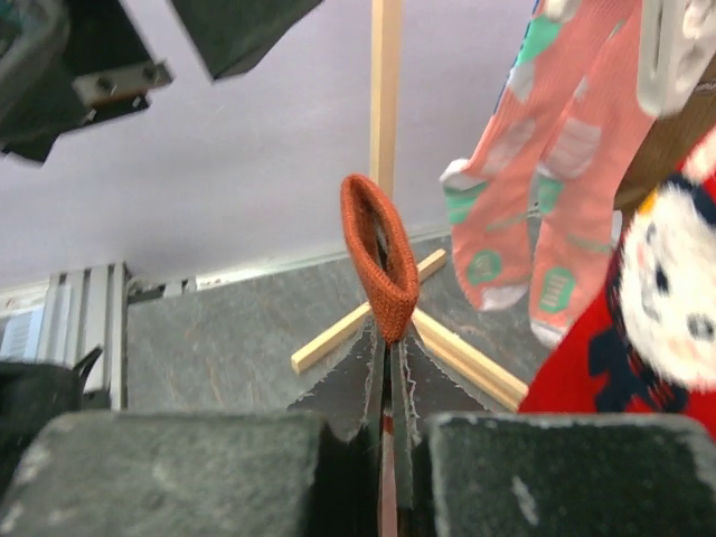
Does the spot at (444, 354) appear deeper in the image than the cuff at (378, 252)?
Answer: Yes.
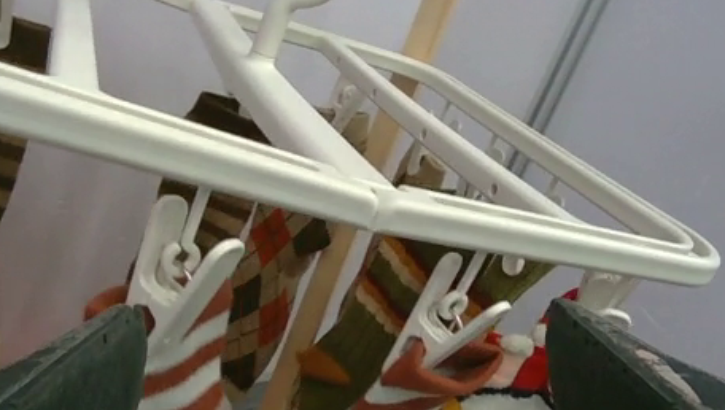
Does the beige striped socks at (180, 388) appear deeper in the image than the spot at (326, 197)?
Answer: Yes.
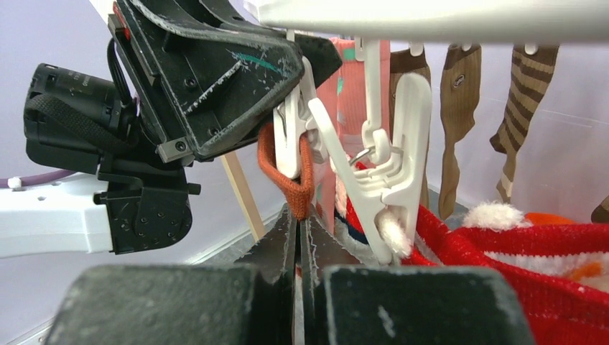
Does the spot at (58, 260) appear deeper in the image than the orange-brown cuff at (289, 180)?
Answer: Yes.
